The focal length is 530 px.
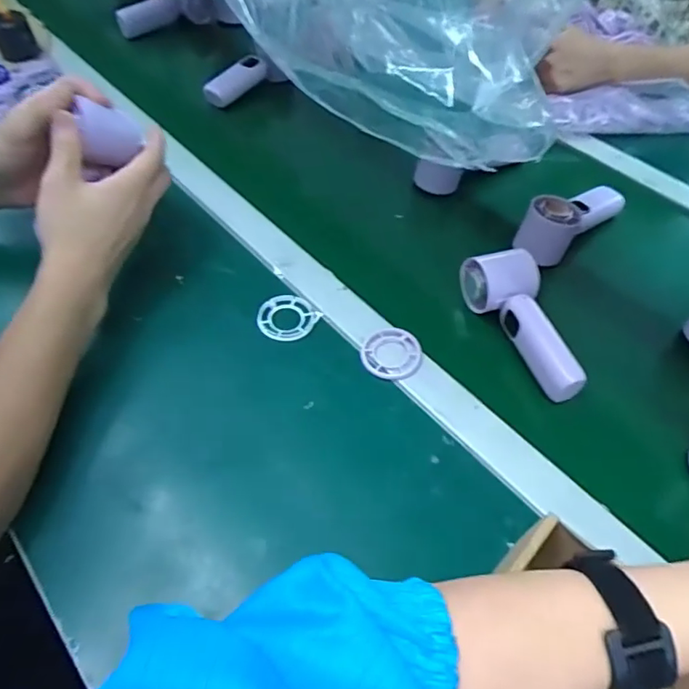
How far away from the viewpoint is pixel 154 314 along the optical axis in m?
0.496

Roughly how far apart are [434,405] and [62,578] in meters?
0.304

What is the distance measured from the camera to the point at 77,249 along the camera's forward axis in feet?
1.446

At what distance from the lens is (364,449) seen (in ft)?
1.405

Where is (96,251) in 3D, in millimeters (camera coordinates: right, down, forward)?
(-212, -79, 456)

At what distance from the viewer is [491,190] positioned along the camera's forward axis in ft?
2.276

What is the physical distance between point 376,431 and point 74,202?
314 millimetres

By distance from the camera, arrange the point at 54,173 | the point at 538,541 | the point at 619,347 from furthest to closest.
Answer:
the point at 619,347 → the point at 54,173 → the point at 538,541

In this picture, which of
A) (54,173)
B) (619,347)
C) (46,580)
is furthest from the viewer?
(619,347)

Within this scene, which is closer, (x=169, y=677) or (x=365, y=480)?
(x=169, y=677)

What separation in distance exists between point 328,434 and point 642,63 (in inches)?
29.43

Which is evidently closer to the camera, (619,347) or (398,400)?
(398,400)

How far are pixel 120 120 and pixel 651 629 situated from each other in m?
0.553

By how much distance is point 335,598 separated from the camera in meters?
0.213

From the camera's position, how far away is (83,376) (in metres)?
0.436

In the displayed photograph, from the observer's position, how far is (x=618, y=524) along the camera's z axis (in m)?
0.397

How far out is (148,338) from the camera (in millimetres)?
476

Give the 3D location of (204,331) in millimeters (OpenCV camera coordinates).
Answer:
(-131, -12, 501)

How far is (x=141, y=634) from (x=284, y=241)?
0.444 meters

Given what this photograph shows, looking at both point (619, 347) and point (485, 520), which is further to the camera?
point (619, 347)

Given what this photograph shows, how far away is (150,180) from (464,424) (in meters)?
0.339

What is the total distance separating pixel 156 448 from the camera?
42.0 centimetres

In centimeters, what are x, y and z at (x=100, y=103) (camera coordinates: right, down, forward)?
(-22.2, -21.9, 48.5)
